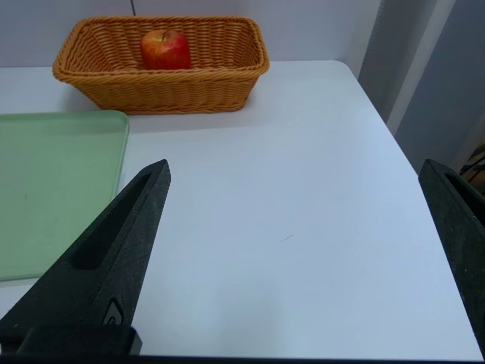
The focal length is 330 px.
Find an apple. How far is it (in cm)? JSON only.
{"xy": [164, 43], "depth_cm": 50.3}
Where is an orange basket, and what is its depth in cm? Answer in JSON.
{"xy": [97, 63], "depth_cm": 53.7}
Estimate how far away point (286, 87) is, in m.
0.59
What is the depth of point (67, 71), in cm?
42.3
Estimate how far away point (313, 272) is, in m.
0.35
